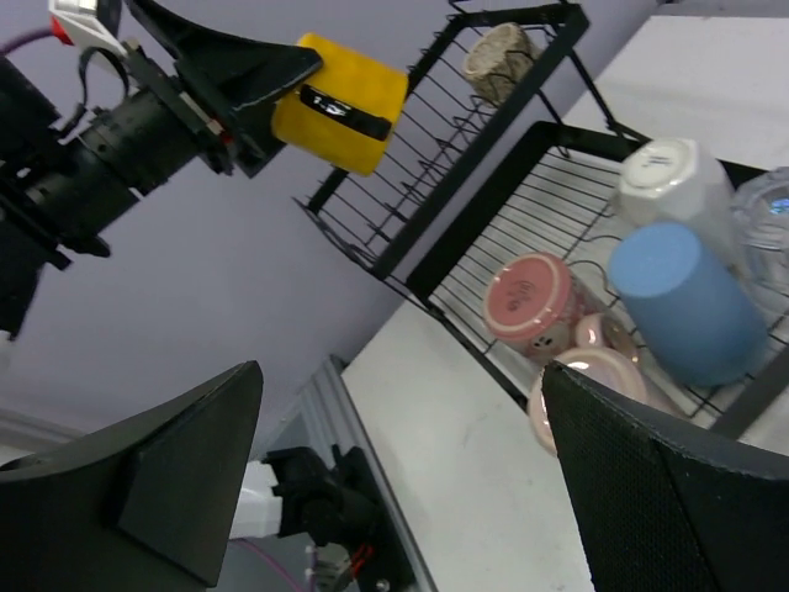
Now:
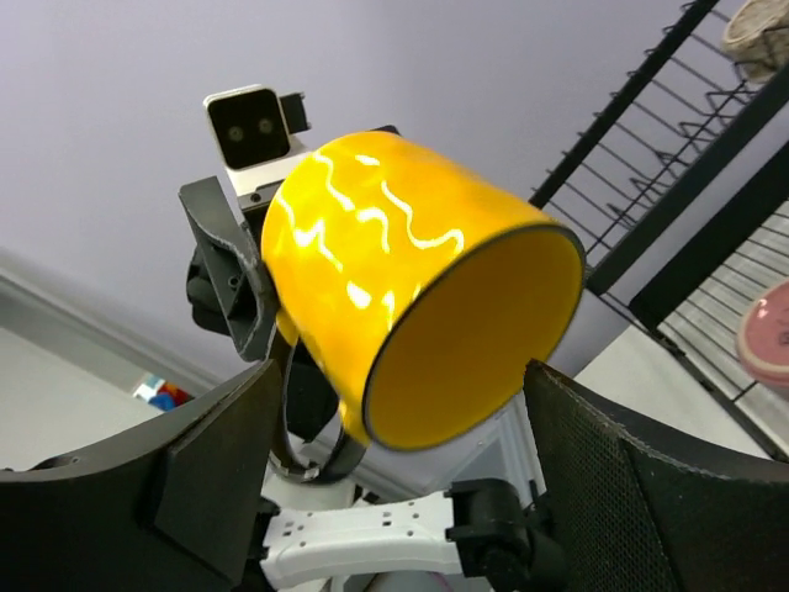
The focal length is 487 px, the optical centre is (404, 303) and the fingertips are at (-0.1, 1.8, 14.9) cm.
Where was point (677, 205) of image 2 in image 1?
[439, 203]
